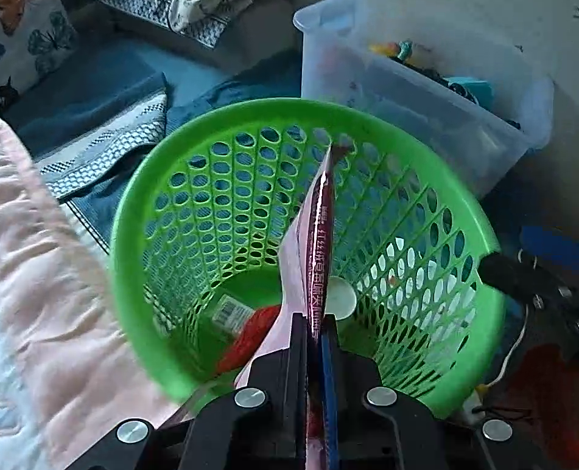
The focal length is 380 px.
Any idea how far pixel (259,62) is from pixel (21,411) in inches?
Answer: Pixel (21,411) lies at a distance from pixel (259,62) of about 34.0 inches.
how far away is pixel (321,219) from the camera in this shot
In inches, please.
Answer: The scene depth at pixel (321,219) is 4.9 inches.
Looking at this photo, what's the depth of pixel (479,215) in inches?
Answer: The distance from the camera to pixel (479,215) is 10.6 inches.
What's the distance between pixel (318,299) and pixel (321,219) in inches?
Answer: The real-world distance between pixel (318,299) and pixel (321,219) is approximately 1.1 inches.
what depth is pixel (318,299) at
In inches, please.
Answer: The camera is separated from pixel (318,299) by 4.6 inches.
